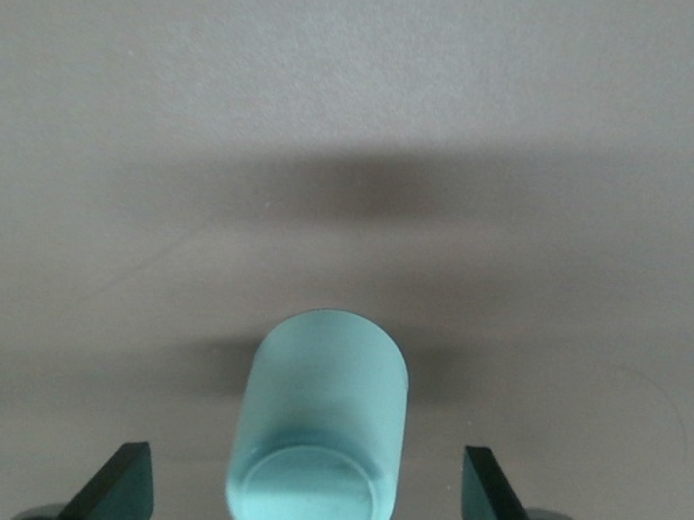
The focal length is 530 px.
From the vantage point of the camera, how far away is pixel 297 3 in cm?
20.7

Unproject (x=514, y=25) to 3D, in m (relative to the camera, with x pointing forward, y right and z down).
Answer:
(0.206, 0.065, -0.092)

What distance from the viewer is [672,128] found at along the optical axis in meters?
0.21

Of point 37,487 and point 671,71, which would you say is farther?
point 37,487

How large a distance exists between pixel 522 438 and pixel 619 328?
6.8 centimetres

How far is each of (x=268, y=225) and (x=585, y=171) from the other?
0.14 metres

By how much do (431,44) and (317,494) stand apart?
0.17 meters

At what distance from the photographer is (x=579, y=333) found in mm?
235

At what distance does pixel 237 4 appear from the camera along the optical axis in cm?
20.8

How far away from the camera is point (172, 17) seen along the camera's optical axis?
21.0 cm

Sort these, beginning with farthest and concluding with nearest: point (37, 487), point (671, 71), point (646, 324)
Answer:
1. point (37, 487)
2. point (646, 324)
3. point (671, 71)

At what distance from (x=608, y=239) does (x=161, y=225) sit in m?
0.19

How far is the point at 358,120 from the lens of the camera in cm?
21.7

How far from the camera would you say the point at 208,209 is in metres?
0.23

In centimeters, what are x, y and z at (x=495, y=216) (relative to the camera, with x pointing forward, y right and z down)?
(22.4, 6.3, -1.9)

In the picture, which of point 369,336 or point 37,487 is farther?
point 37,487

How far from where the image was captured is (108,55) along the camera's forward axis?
214 mm

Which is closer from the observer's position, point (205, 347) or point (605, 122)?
point (605, 122)

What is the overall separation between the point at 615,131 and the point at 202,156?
0.559ft

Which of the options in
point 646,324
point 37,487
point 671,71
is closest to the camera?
point 671,71

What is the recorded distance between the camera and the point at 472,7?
20.5 cm

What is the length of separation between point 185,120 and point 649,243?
20.3cm

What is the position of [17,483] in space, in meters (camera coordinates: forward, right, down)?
(0.266, -0.168, 0.114)
